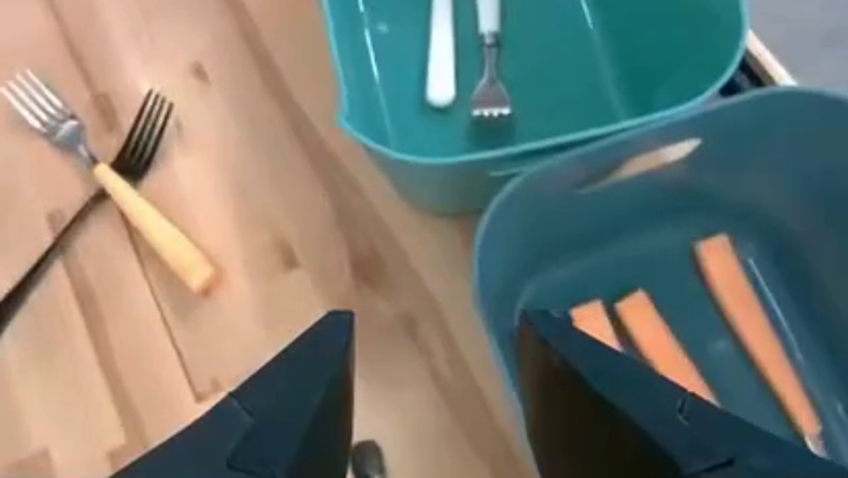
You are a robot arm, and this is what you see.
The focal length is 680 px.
Would a 50cm advance of the TCP along its approach vector fall short of the teal bin @ (622, 5)?
1: Yes 2: No
2

side-to-side offset of the black-handled fork @ (136, 153) from fingertips
1: 17cm to the right 2: 17cm to the left
2

Tell me the horizontal and vertical moves to align the end effector with the teal bin @ (622, 5).
1: 12cm to the right; 4cm down 2: 12cm to the right; 4cm up 3: 12cm to the left; 4cm down 4: 12cm to the left; 4cm up
2

How much further along its pointing direction must the tool tip go to reach the level of the black-handled fork @ (136, 153)?
1: 32cm 2: 60cm
1

